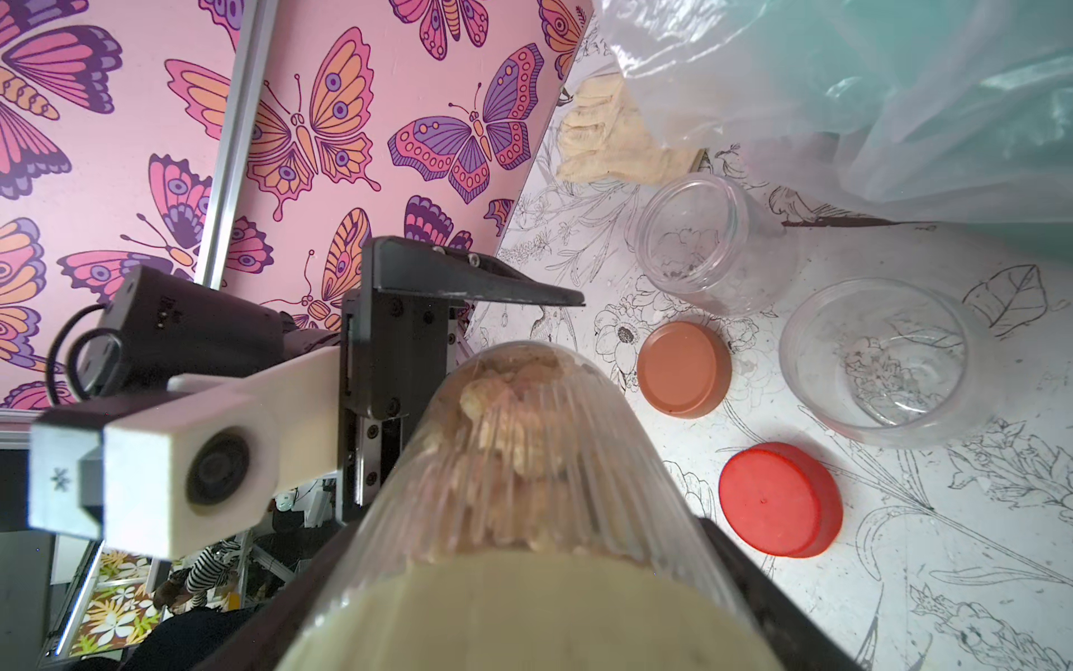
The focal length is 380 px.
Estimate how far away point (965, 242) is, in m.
0.23
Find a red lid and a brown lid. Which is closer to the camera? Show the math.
Red lid: pixel (780, 501), depth ≈ 25.4 cm
Brown lid: pixel (683, 359), depth ≈ 34.0 cm
Compare the depths: 25.4 < 34.0
Answer: red lid
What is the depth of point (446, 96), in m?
0.60
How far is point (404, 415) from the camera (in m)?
0.17
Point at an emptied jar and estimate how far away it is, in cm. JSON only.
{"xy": [717, 253], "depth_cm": 24.7}
